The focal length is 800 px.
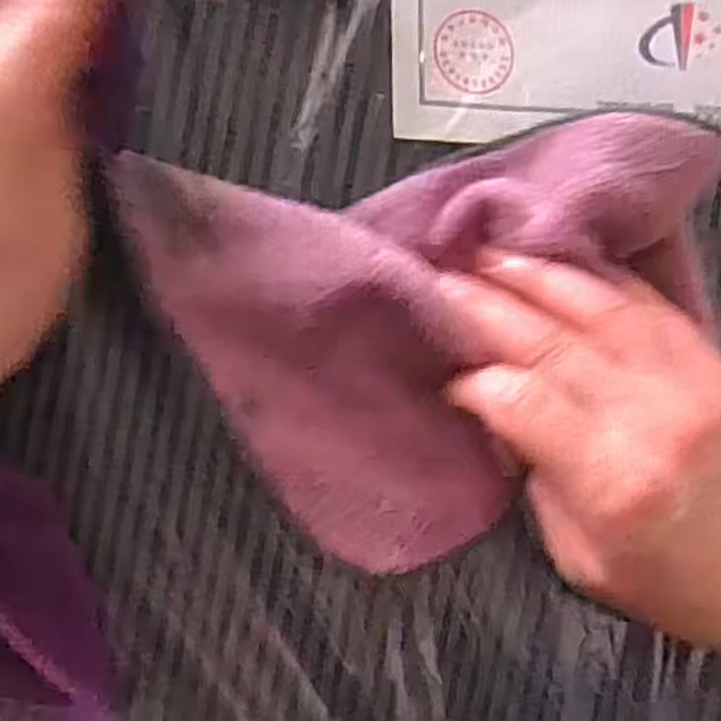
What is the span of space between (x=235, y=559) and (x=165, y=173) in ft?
0.418

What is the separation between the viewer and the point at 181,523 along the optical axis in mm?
272

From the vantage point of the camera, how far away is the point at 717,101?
290 mm

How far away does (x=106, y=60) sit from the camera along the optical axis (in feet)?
0.892

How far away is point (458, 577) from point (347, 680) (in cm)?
5.3

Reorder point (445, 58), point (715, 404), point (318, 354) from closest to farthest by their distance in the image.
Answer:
point (715, 404)
point (318, 354)
point (445, 58)

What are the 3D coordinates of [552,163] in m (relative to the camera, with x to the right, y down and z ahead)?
(0.061, -0.062, 0.259)

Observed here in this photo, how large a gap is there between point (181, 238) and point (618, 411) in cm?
14.0

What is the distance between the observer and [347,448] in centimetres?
26.5

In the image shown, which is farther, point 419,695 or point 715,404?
point 419,695

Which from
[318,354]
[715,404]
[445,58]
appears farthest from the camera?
[445,58]

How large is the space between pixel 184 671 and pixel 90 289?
0.432 ft

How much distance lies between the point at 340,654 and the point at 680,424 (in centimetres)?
13.9

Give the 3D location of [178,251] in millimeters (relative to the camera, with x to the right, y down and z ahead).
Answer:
(-55, -33, 251)

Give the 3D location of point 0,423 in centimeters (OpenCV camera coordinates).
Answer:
(-11.9, 2.1, 27.0)

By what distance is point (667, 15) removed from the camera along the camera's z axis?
0.957ft

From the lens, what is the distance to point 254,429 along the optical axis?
26.4 cm

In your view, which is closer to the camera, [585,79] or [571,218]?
[571,218]

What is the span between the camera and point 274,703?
0.271 meters

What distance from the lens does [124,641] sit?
26.8 cm

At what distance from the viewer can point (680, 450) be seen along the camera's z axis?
222 millimetres

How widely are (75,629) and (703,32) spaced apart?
0.301 m
